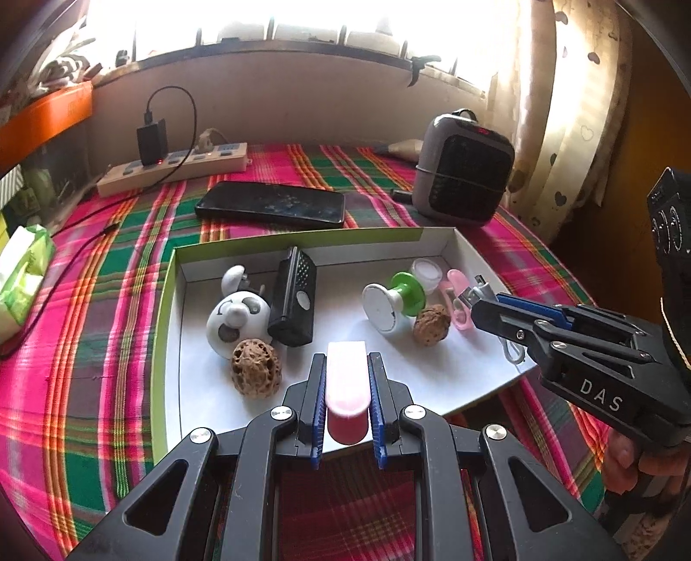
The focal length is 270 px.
Q1. For this image, determine the depth of the pink case at (x=347, y=382).
A1. 3.9 inches

Q2. What distance separates point (x=295, y=437) from the camera?
A2. 2.8 inches

Q3. How far away from the viewer does point (x=434, y=404) sit?
A3. 5.9 inches

